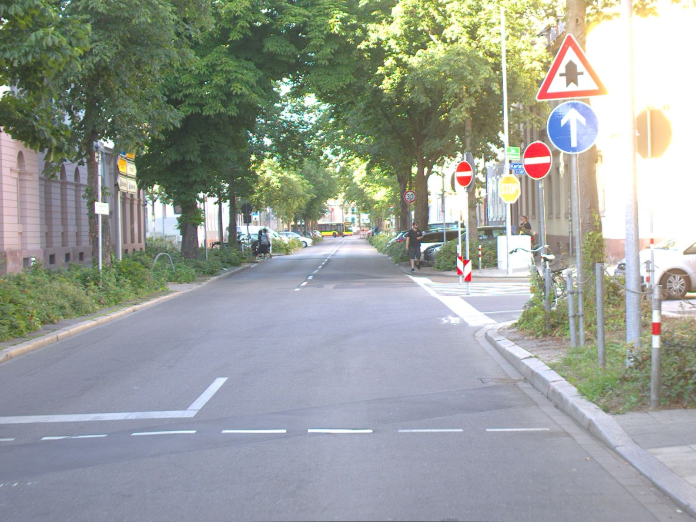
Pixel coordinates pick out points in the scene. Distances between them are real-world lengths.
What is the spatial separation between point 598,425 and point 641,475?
220cm

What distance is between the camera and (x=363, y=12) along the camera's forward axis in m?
50.1

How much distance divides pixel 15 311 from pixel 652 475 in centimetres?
1489

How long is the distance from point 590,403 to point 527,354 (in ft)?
15.5

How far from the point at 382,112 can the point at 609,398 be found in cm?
4705

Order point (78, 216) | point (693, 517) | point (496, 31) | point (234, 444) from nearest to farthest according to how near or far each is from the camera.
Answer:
point (693, 517) < point (234, 444) < point (496, 31) < point (78, 216)

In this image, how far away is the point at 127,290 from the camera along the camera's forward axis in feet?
109

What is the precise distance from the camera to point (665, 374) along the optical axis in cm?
1200

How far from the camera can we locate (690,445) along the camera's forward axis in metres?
10.4

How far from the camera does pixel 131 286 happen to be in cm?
3292

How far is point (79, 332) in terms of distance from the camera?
80.5 ft

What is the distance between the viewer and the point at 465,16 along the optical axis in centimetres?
4911

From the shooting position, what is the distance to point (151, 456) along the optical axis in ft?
34.1

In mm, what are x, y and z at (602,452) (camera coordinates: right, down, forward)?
(1804, 1346, 10561)

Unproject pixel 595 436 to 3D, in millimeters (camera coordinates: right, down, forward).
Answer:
(1891, 1330, 11382)

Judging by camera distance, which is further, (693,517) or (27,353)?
(27,353)

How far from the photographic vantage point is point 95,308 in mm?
28761

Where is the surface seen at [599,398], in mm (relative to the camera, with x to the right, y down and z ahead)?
(2152, 1170, 12748)

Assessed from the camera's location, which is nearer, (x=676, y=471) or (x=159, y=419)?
(x=676, y=471)

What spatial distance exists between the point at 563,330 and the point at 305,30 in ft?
116

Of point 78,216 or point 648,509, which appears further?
point 78,216

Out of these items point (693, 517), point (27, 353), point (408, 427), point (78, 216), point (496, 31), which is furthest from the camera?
point (78, 216)

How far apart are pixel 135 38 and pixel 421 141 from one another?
3139 cm
